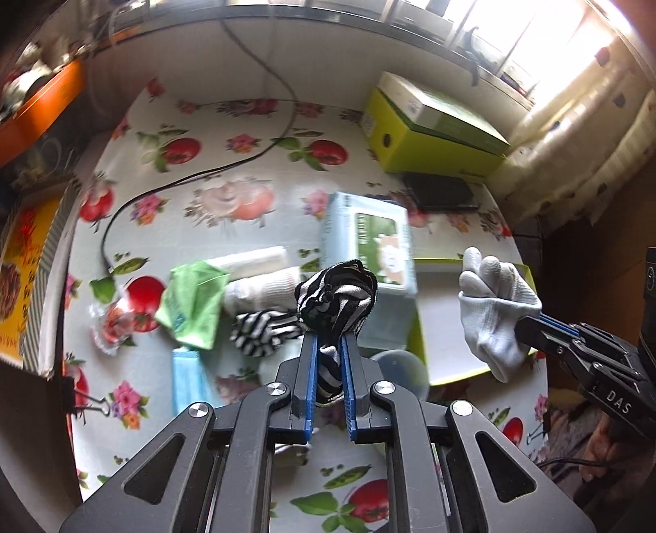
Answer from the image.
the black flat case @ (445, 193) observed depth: 40.6 cm
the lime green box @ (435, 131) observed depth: 32.0 cm
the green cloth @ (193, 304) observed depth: 23.0 cm
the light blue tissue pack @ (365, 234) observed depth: 25.4 cm
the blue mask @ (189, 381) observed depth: 19.4 cm
